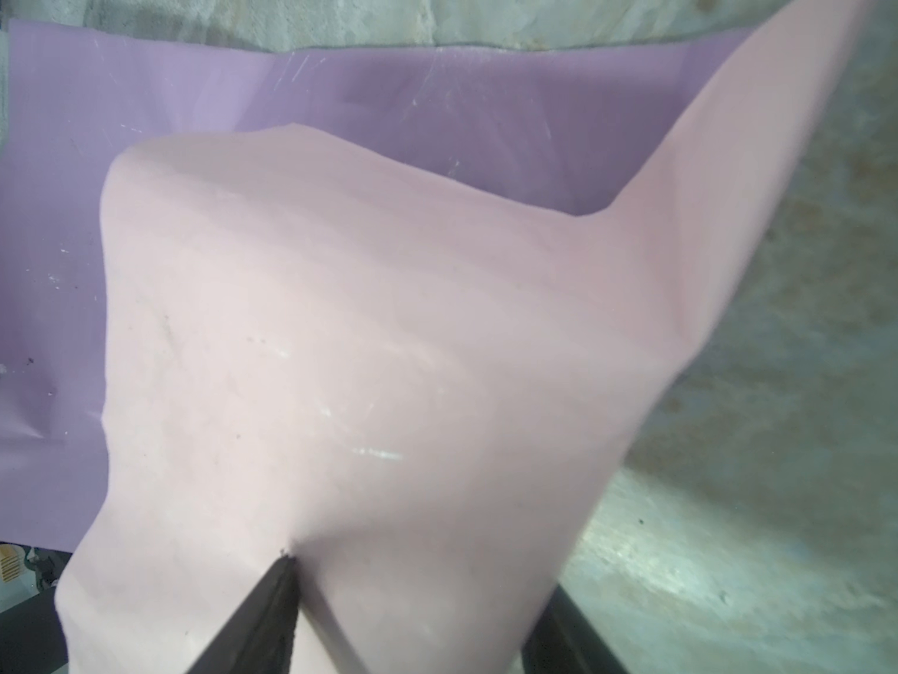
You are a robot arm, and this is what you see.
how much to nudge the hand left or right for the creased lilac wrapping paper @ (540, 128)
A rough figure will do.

4 cm to the right

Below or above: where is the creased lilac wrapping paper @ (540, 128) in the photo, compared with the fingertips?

above

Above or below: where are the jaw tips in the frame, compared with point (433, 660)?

above

